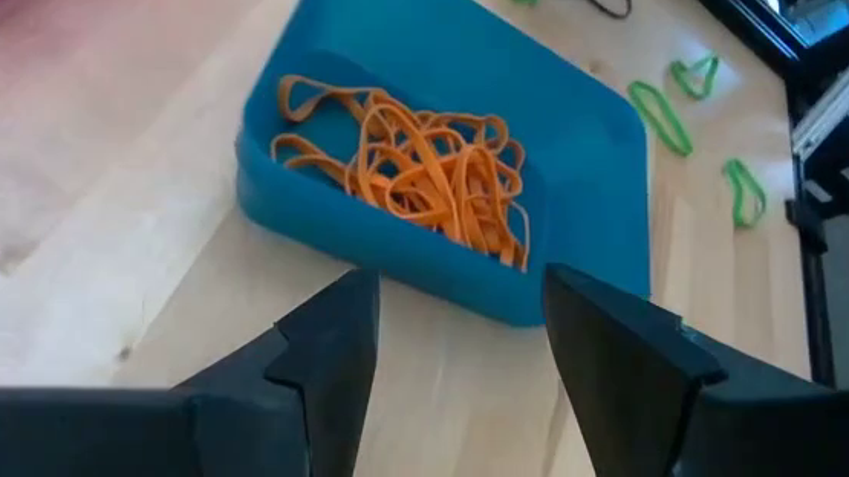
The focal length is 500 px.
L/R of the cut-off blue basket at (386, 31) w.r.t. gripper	left
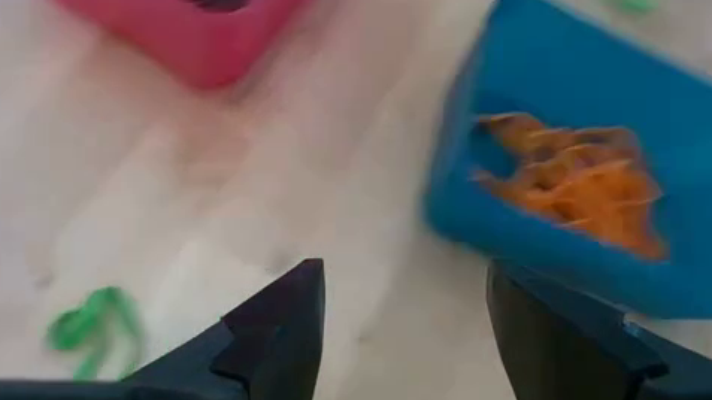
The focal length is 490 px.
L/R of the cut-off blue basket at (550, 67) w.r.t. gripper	right
